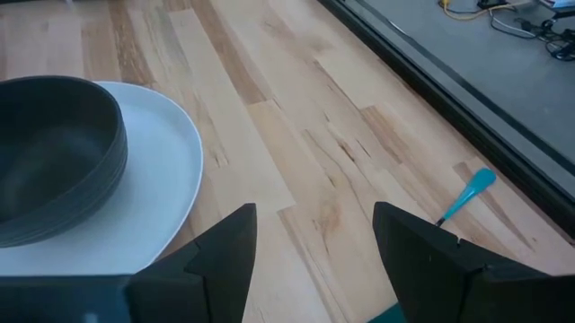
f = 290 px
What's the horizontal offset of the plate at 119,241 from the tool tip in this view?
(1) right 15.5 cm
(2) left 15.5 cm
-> 2
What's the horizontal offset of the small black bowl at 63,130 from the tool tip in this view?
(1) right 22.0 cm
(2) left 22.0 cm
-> 2
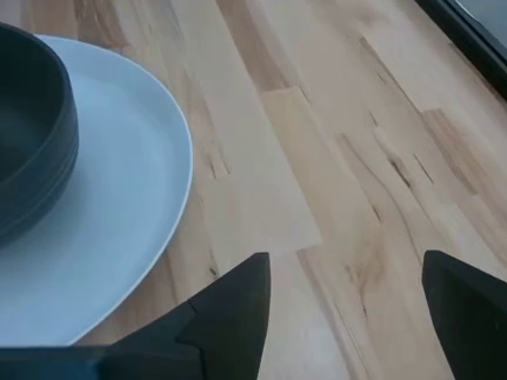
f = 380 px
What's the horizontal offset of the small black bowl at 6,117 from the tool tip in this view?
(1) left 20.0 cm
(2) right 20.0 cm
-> 1
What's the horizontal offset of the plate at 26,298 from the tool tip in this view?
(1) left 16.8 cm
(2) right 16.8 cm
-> 1
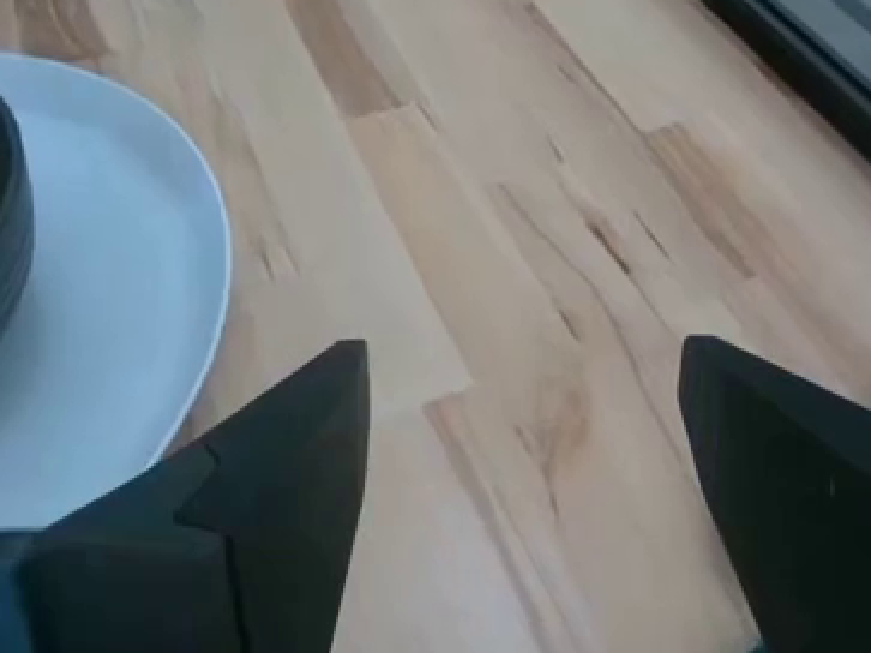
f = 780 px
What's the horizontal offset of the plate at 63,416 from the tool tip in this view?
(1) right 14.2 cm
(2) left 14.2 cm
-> 2
